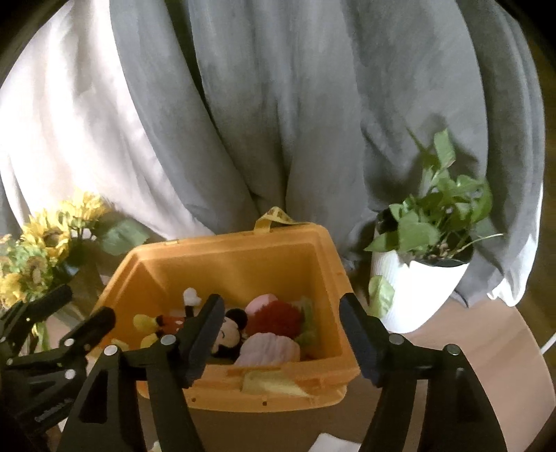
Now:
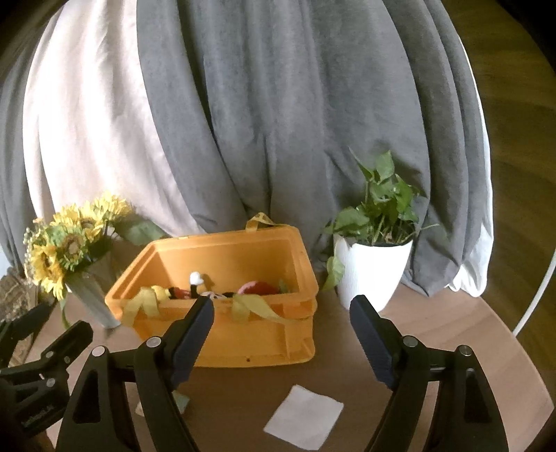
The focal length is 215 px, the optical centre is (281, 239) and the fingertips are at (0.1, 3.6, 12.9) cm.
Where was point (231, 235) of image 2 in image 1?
[236, 239]
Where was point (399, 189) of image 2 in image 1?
[481, 193]
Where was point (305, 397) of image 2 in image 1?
[334, 445]
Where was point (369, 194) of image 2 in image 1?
[429, 190]
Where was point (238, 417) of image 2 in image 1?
out of view
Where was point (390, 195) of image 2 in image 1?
[466, 199]
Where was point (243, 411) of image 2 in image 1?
out of view
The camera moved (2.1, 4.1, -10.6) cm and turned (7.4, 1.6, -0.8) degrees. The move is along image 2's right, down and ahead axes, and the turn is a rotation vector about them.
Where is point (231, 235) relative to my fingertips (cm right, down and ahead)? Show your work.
In image 1: (236, 239)
Lens distortion: small
With the camera's turn undone = (236, 239) rotated by (-7.4, -1.6, 0.8) degrees = (229, 266)
Disparity in y = 266 − 235 = 31 px
Pixels from centre = 266 − 239 = 27 px
Depth = (focal length × move down − pixels from centre × move ahead) / disparity = (215 × 4.1 − 27 × (-10.6)) / 31 = (881.5 − (-286.2)) / 31 = 1167.7 / 31 = 37.7 cm
Right of the camera ≈ -8.9 cm
Down from the camera ≈ -0.6 cm
From the fingertips = (right, down, depth) − fingertips = (-8.9, -0.6, 37.7) − (0.1, 3.6, 12.9) = (-9.0, -4.2, 24.8) cm
If I closed now, would that point be between the fingertips? no
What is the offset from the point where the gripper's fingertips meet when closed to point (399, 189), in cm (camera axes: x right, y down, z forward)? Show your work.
In image 1: (481, 193)
Lens distortion: too large to triangulate
Estimated depth ≈ 24.5 cm
Right of the camera ≈ 15.5 cm
Down from the camera ≈ -6.5 cm
From the fingertips = (right, down, depth) − fingertips = (15.5, -6.5, 24.5) − (0.1, 3.6, 12.9) = (15.4, -10.1, 11.6) cm
If I closed now, would that point be between the fingertips? no
